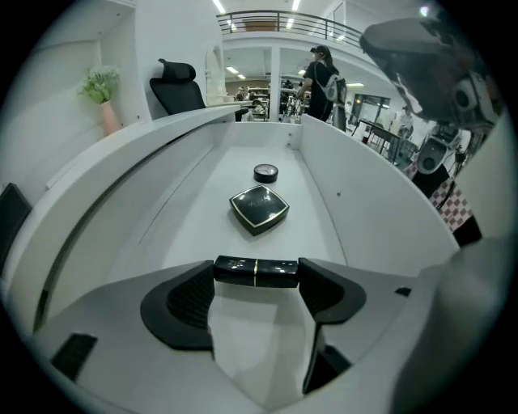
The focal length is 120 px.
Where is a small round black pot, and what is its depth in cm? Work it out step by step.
Location: (265, 173)
Opposite edges: (253, 173), (278, 173)
Size in pixels = 278 - 253 = 25 px
Actual size: about 4.7 cm
Distance = focal length * actual size / size in pixels = 120 * 4.7 / 25 = 22.6 cm
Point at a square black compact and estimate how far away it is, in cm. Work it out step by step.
Location: (260, 208)
Opposite edges: (238, 220), (279, 195)
Size in pixels = sqrt((279 - 238)^2 + (220 - 195)^2) = 48 px
Actual size: about 6.9 cm
Distance = focal length * actual size / size in pixels = 120 * 6.9 / 48 = 17.2 cm
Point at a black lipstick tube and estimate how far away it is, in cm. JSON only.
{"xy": [256, 272], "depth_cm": 9.7}
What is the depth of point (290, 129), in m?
0.328
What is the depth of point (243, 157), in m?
0.319
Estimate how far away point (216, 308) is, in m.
0.092
